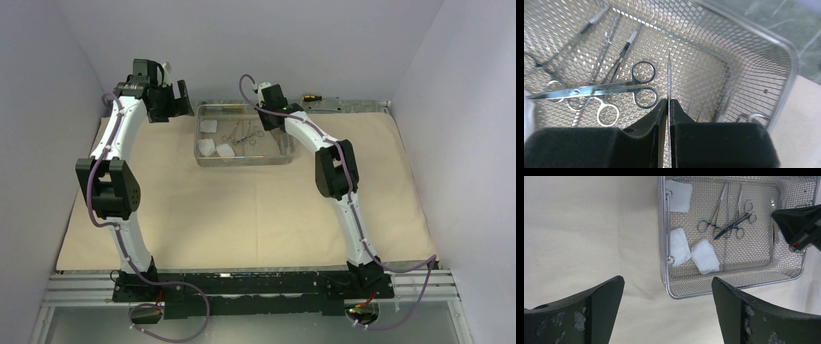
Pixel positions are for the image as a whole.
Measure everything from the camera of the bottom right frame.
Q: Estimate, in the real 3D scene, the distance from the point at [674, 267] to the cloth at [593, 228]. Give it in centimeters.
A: 17.6 centimeters.
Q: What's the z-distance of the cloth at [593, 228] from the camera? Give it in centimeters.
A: 28.1 centimeters.
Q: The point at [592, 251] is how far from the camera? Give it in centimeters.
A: 28.8 centimeters.
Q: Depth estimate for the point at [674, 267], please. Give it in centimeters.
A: 34.2 centimeters.
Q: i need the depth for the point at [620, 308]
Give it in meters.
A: 0.327 meters.
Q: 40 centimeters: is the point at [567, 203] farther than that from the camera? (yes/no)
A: No.
